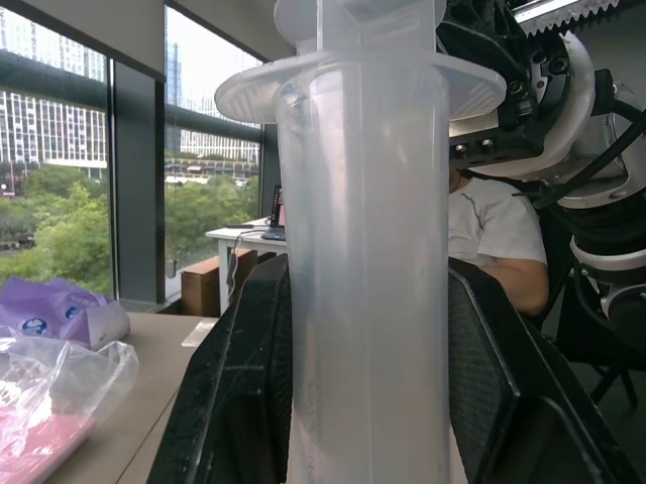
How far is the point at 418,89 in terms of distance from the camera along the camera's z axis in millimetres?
74

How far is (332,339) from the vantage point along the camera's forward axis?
0.257ft

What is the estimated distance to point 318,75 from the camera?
74 mm

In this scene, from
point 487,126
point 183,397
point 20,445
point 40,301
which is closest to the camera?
point 183,397

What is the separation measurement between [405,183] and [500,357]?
1.33 inches

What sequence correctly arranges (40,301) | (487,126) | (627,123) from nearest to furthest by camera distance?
1. (487,126)
2. (627,123)
3. (40,301)

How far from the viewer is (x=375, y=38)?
73 millimetres

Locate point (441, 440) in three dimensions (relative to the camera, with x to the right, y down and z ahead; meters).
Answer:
(0.025, 0.041, 0.084)

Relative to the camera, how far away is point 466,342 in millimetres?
73

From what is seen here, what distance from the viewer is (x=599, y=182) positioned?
0.229 meters

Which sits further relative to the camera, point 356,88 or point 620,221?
point 620,221

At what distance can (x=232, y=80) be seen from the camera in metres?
0.080

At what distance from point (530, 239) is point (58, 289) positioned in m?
0.921

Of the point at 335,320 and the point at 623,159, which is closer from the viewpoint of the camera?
the point at 335,320

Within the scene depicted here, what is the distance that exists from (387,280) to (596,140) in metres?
0.193

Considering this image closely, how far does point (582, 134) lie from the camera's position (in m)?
0.203

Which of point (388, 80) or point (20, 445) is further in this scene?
point (20, 445)

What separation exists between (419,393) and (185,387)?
44mm

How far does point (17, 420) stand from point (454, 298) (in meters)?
0.346

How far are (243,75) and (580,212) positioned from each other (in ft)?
0.789

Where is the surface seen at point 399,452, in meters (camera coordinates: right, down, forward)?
(0.015, 0.042, 0.081)

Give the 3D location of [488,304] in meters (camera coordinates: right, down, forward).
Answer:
(0.030, 0.011, 0.072)

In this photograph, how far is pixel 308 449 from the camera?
0.281 feet
